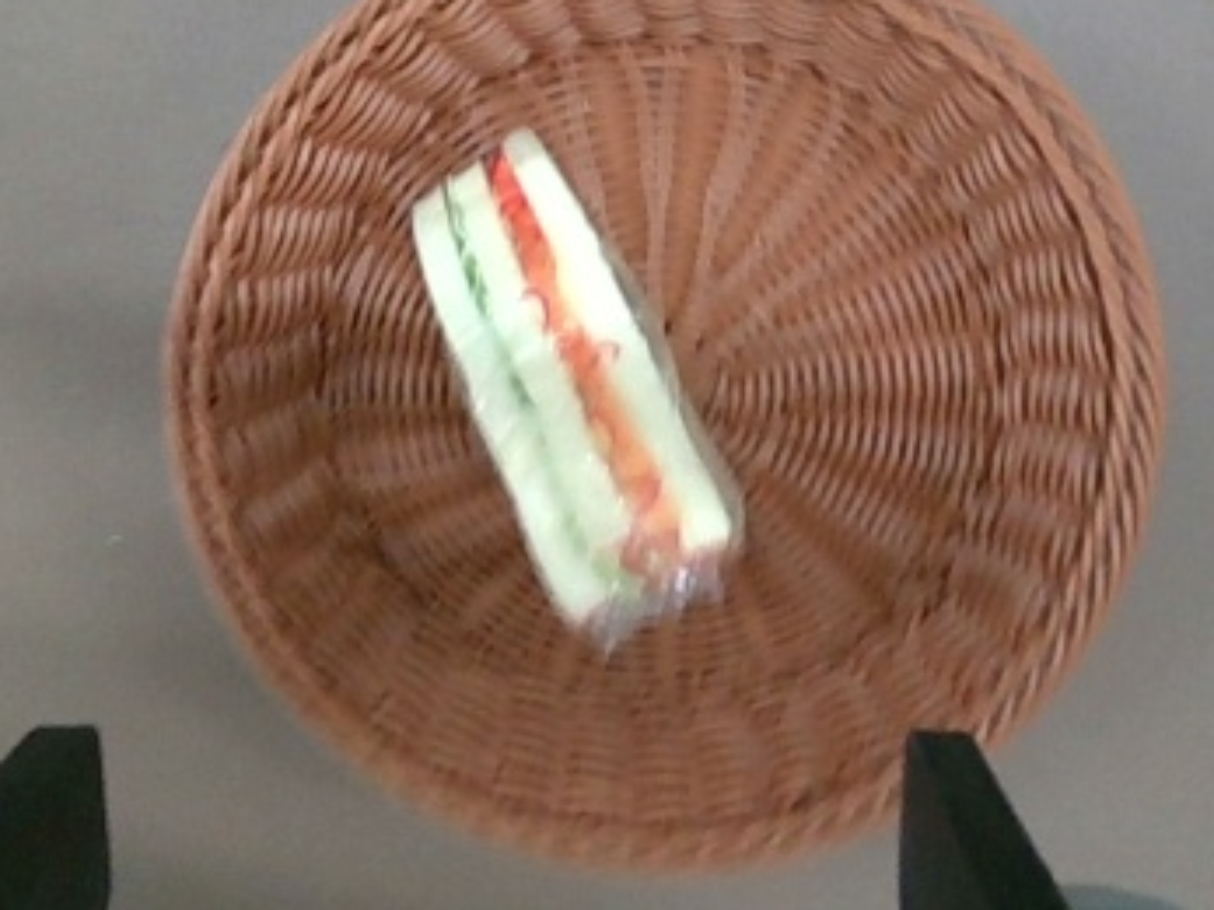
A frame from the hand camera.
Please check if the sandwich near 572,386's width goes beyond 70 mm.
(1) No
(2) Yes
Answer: 1
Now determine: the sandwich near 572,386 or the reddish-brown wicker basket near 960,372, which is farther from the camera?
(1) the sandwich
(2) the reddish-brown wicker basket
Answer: 2
